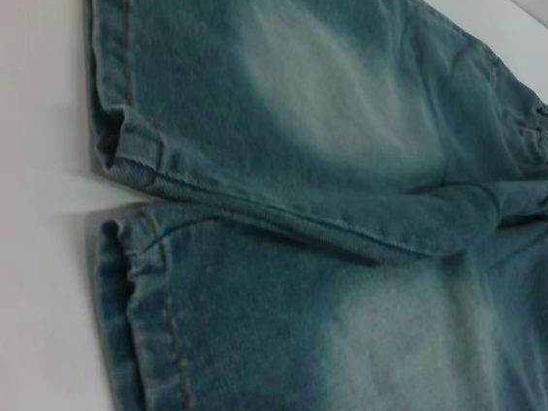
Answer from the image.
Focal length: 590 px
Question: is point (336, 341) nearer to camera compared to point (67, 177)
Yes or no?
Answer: No

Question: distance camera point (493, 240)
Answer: 41.3 centimeters

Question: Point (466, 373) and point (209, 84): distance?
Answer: 21.6 centimeters

